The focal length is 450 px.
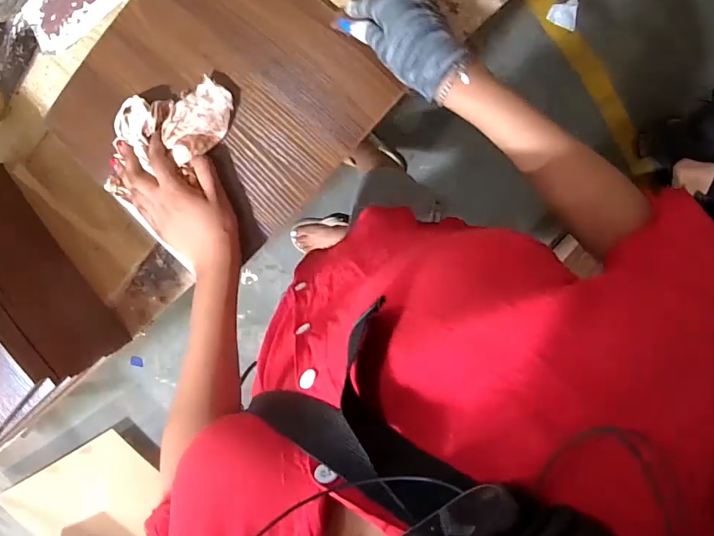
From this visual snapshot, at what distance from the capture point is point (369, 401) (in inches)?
8.79

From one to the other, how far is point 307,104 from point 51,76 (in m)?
0.346

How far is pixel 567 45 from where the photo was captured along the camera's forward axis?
1.322 meters

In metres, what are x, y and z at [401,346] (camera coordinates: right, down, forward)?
(0.023, 0.038, 0.221)

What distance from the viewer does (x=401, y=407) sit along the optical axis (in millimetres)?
210

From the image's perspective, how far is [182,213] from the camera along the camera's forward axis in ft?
1.463

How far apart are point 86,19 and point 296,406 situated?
1.718 ft

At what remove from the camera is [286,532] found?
0.641ft

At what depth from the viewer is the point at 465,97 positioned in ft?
1.205

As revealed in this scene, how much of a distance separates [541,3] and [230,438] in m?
1.606

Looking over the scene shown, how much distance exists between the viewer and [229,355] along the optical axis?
1.439 feet

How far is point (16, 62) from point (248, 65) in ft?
1.139

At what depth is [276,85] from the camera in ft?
1.504

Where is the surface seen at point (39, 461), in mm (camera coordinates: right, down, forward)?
(-1504, 1051, 1719)

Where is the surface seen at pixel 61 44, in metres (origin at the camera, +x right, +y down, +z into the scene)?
(-0.369, -0.286, 0.437)

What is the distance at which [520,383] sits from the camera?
18.2 cm

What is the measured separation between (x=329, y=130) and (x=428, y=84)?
0.148 metres
